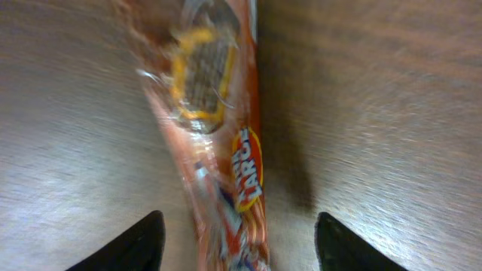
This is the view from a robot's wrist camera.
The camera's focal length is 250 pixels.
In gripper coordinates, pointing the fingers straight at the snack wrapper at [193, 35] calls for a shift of 15 mm to the left and 68 mm up.
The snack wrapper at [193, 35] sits 71 mm from the gripper's fingertips.
